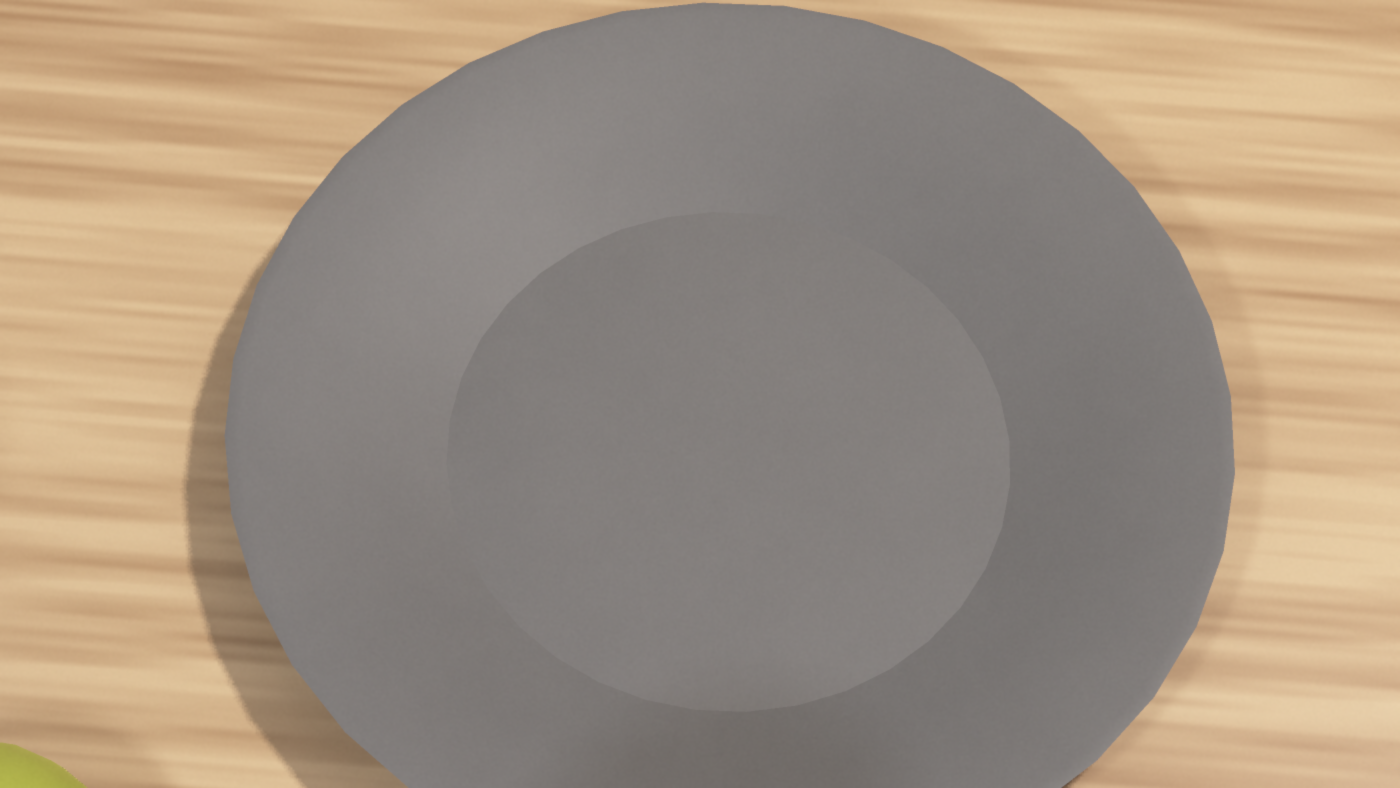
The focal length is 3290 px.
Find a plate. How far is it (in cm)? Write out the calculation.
Pixel: (729, 421)
Edges: (229, 395), (1230, 395)
Size in the image = 1230 - 229 = 1001 px
Real size: about 20.5 cm
Depth = focal length * real size / size in the image = 3290 * 20.5 / 1001 = 67.4 cm
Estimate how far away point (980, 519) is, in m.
0.677
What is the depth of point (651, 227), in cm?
70.9
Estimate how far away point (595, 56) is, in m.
0.714
